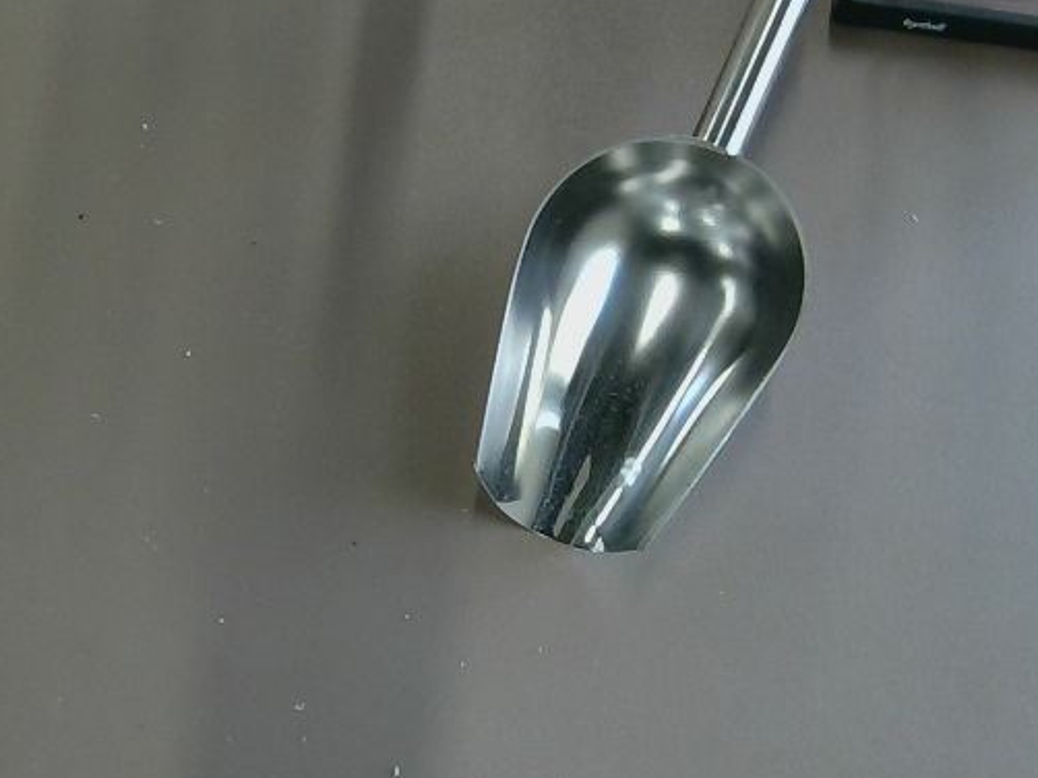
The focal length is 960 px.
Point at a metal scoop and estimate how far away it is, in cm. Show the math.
Pixel: (660, 274)
Opposite edges: (562, 181), (804, 261)
Apparent span = sqrt((804 - 562)^2 + (261 - 181)^2) = 255 px
True span: about 8.9 cm
Depth = focal length * true span / apparent span = 960 * 8.9 / 255 = 33.5 cm
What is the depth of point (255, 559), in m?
0.362
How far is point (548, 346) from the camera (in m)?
0.348
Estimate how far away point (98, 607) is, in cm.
36.2
